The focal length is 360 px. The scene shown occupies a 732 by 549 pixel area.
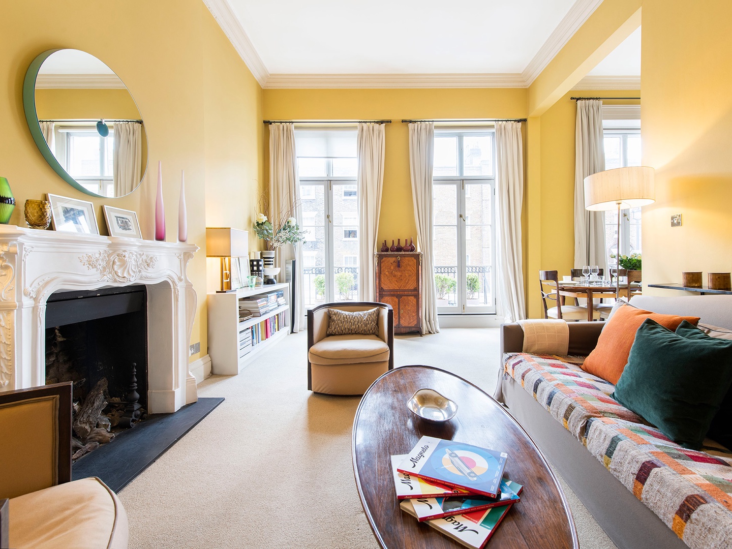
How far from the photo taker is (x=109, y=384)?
8.14 feet

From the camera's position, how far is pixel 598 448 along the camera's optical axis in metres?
1.32

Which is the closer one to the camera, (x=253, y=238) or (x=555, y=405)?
(x=555, y=405)

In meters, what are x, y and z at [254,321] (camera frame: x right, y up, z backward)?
(-1.20, -0.50, -3.90)

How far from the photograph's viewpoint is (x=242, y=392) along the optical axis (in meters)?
3.03

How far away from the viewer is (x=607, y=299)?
506cm

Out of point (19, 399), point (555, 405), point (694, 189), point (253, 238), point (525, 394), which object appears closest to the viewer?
point (19, 399)

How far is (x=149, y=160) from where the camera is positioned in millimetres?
2587

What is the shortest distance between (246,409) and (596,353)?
2.37 meters

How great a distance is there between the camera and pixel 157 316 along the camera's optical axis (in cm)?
259

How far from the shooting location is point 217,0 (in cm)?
362

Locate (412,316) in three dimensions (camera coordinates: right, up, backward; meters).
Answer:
(0.66, -0.60, -5.07)

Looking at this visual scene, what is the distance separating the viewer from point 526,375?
78.8 inches

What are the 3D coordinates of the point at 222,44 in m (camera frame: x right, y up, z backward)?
(-1.54, 2.48, -3.92)

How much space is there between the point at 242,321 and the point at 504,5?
4.31 m

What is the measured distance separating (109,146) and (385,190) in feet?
12.2

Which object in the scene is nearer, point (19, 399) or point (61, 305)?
point (19, 399)

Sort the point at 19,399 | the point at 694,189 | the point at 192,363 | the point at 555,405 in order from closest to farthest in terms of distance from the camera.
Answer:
the point at 19,399 → the point at 555,405 → the point at 694,189 → the point at 192,363

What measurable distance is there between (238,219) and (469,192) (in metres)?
3.43

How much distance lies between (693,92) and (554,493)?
293cm

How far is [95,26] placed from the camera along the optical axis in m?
2.15

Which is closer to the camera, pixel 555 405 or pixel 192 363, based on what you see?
pixel 555 405

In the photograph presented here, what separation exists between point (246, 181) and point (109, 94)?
8.00 feet
